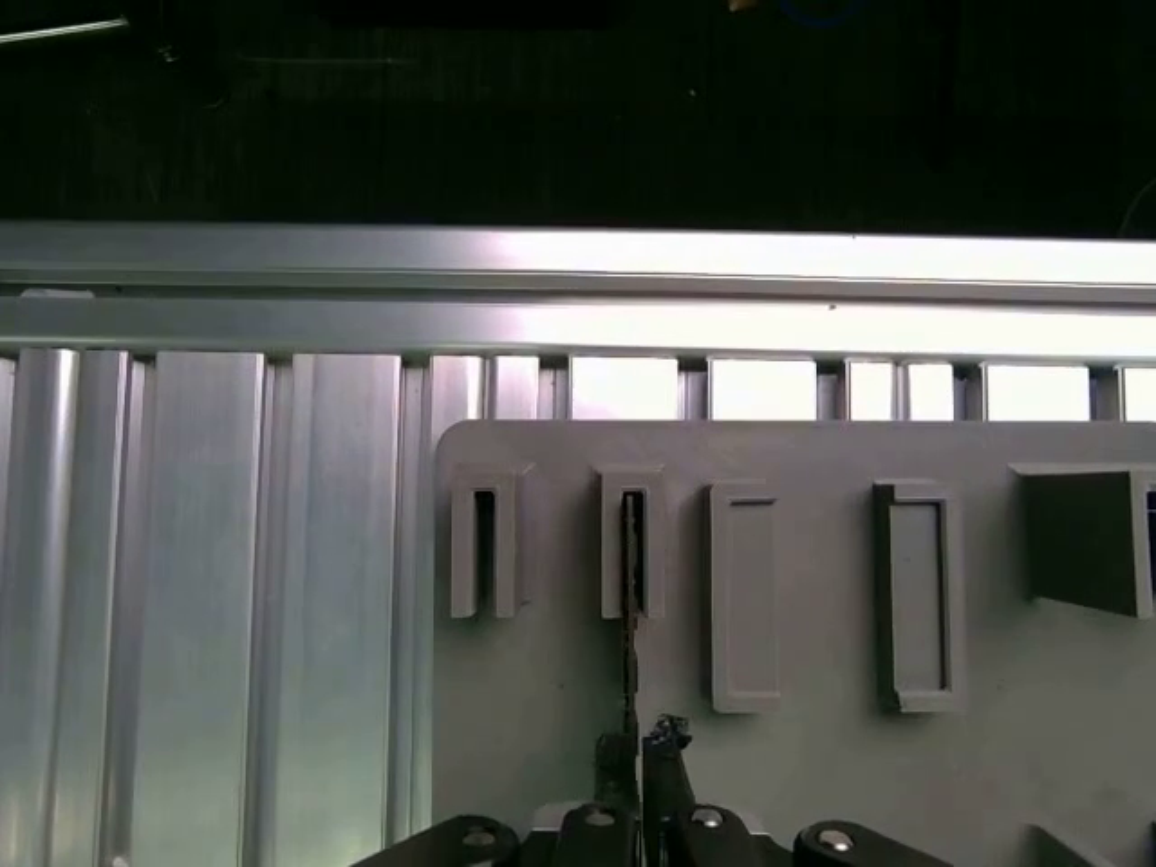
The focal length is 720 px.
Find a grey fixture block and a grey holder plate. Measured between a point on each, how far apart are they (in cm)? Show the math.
Grey fixture block: at (1090, 515), depth ≈ 16.9 cm
Grey holder plate: at (853, 633), depth ≈ 19.3 cm
Gap across the image ≈ 5.9 cm
Depth gap = 19.3 − 16.9 = 2.4 cm
Distance = √(gap across the image² + depth gap²) = √(5.9² + 2.4²) = 6.4 cm
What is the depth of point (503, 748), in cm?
19.2
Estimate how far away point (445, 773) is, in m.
0.192
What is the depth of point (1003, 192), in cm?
100.9
